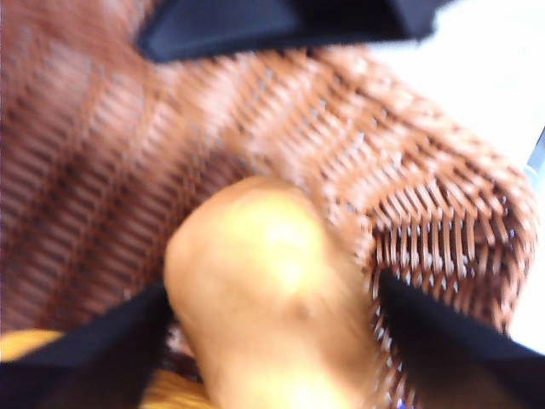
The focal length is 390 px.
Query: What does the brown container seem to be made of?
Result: It seems to be made of woven wicker or a similar woven material.
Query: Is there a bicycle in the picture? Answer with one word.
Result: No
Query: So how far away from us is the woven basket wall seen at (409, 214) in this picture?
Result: 20.7 centimeters.
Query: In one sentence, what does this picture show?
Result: A blurry close-up shows a rounded yellow-orange object in a brown woven basket, with dark gripper parts at the edges.
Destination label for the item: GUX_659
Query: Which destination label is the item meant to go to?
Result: The item is meant to go to GUX_659.
